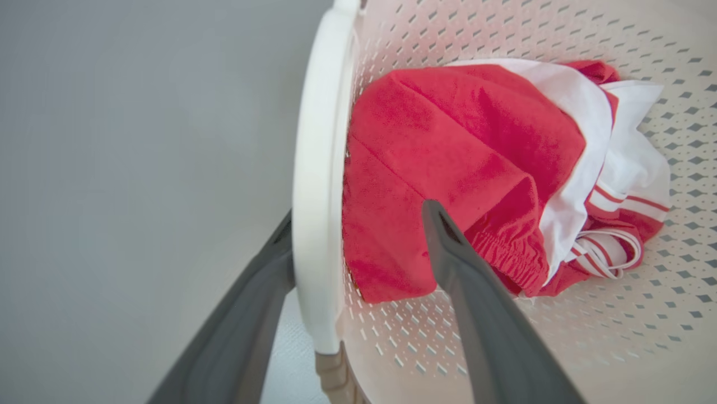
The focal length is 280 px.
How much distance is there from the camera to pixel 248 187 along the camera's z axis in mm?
221

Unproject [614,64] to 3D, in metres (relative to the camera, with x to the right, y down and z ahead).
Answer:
(0.184, -0.092, 0.187)

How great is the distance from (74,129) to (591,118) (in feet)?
1.154

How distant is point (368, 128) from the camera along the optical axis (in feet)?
0.469

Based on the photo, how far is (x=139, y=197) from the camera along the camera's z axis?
0.209 meters

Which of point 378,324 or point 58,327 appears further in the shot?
point 58,327

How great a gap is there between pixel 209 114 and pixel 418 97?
165 millimetres

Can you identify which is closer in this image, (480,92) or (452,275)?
(452,275)

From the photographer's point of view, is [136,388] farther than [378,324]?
Yes

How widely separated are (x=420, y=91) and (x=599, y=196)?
159 millimetres

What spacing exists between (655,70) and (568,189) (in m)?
0.117

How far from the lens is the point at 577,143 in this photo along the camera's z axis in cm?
14.6

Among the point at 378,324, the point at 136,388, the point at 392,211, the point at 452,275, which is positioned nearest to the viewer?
the point at 452,275

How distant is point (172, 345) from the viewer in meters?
0.221

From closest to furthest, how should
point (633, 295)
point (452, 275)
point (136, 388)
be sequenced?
point (452, 275), point (633, 295), point (136, 388)

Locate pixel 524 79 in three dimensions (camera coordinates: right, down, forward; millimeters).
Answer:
(100, -68, 162)

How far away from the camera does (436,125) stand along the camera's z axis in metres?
0.137

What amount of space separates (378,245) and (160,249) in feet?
0.600

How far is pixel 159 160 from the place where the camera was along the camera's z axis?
21.0 centimetres

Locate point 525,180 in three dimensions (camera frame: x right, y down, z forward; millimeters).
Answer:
(84, -6, 136)

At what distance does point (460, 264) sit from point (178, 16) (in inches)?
10.35

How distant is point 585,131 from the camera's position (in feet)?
0.491

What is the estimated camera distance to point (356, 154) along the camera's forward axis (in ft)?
0.465
